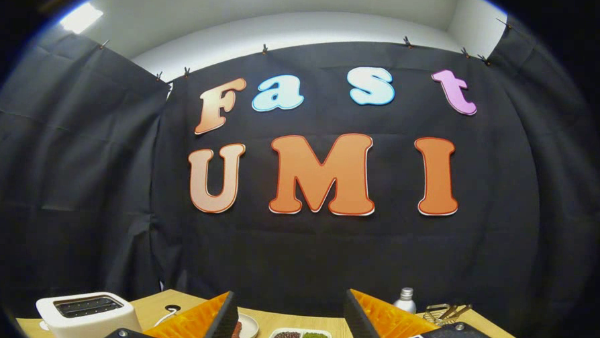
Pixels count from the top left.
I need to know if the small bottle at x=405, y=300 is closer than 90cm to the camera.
yes
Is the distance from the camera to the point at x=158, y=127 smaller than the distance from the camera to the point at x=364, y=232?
no
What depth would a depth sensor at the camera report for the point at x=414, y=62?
86.7cm
